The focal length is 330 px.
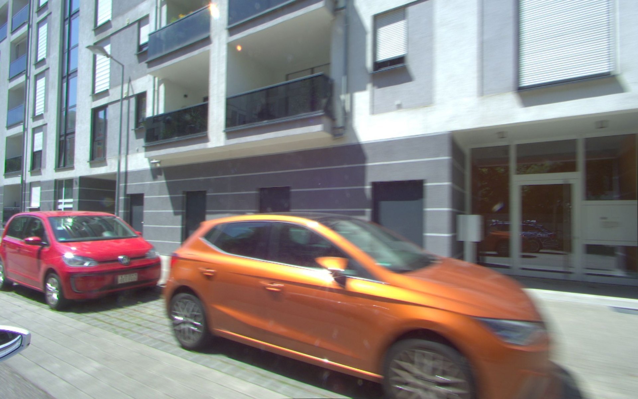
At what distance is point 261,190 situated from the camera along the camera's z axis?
924cm

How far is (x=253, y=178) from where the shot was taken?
9340 mm

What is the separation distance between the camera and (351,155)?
770 cm

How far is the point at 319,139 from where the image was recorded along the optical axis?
8219 millimetres

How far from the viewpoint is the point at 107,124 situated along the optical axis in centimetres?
1414

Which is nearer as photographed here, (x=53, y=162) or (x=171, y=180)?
(x=171, y=180)

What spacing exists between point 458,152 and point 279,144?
14.8 feet

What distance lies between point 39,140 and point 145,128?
1012 centimetres

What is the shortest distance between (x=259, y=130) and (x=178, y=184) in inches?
168

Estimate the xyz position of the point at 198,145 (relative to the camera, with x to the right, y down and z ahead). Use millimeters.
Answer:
(-3600, -1724, 9754)

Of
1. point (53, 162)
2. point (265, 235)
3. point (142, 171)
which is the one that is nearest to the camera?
point (265, 235)

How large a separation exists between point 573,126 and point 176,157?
1104 centimetres

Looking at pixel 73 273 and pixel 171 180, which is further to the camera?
pixel 171 180

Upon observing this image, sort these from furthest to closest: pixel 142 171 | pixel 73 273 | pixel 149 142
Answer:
pixel 142 171, pixel 149 142, pixel 73 273

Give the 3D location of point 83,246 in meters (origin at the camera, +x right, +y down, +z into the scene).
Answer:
(-3.79, 0.62, 5.23)

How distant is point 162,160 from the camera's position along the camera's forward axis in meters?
11.6

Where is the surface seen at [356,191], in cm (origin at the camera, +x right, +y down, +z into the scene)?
(85, -32, 761)

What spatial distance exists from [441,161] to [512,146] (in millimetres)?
2878

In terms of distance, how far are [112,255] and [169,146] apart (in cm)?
600

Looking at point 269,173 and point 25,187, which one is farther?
point 25,187

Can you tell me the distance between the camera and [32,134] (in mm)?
17988

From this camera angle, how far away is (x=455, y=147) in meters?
7.17

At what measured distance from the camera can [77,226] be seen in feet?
24.6
